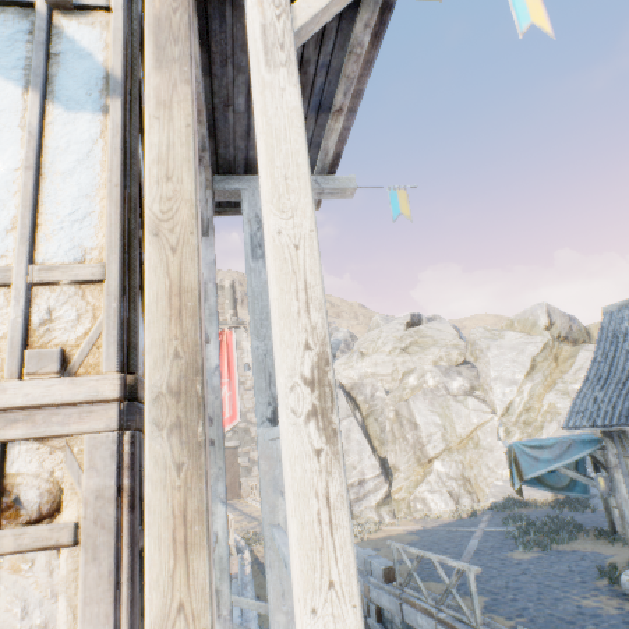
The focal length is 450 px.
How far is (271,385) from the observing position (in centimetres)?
476

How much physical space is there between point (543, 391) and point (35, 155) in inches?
1360

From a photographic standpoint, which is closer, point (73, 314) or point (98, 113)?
point (73, 314)

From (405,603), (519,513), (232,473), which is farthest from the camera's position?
(232,473)

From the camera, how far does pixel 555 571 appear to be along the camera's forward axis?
451 inches

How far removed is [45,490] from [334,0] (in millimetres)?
3241

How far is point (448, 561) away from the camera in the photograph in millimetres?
8977

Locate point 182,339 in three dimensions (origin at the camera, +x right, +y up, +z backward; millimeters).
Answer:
(-611, -115, -2031)

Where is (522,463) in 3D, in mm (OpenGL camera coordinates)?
(6027, -4344, -13193)

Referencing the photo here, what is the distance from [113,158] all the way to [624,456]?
456 inches

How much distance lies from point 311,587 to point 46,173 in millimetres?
2420

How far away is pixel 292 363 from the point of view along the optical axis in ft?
6.86

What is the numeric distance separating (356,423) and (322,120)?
3496 cm

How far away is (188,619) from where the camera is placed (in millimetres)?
1724

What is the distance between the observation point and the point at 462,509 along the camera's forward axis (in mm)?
20466

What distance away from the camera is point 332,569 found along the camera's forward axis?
186cm

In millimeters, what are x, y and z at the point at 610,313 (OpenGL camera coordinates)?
(7928, 37, -12253)

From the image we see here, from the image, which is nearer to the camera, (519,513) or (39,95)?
(39,95)

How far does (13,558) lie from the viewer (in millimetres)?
1845

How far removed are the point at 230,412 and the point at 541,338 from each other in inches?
967

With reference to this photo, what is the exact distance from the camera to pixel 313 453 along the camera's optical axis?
198 cm

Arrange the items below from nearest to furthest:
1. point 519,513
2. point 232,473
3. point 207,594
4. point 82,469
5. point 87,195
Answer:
point 207,594 < point 82,469 < point 87,195 < point 519,513 < point 232,473
